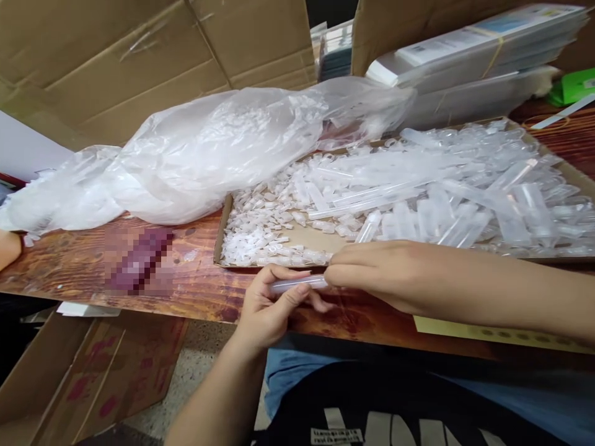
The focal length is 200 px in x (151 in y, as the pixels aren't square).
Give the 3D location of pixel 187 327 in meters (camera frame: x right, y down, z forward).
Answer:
(-0.556, 0.707, 0.898)

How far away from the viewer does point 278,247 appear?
31.1 centimetres

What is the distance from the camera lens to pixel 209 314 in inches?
10.76

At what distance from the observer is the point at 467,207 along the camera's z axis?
0.927ft

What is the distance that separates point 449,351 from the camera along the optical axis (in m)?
0.235

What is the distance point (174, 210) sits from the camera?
33.8 cm

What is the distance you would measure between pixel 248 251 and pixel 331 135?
0.362 m

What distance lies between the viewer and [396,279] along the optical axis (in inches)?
5.43

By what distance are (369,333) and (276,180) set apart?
340 mm

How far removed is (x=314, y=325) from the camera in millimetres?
253

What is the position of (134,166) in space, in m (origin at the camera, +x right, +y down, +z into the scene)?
(-0.193, -0.090, 0.202)

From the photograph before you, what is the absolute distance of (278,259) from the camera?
0.958ft

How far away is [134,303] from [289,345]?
11.93 inches

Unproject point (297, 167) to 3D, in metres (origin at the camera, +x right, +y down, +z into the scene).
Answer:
(-0.002, -0.138, 0.391)

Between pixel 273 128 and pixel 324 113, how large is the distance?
0.061 meters

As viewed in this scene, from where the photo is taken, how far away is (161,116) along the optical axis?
21.5 centimetres

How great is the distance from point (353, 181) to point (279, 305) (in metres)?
0.257

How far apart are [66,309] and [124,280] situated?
0.590 feet
